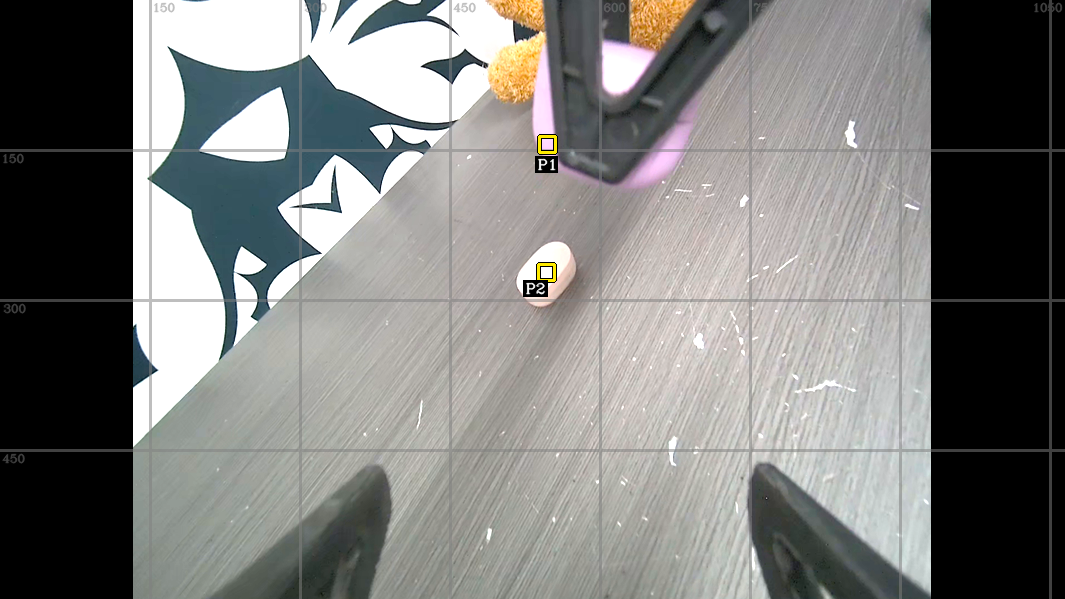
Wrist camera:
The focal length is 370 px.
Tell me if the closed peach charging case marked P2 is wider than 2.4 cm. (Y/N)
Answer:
Y
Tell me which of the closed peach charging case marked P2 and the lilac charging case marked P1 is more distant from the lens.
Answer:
the closed peach charging case
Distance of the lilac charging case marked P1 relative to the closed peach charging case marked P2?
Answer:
25.0 cm
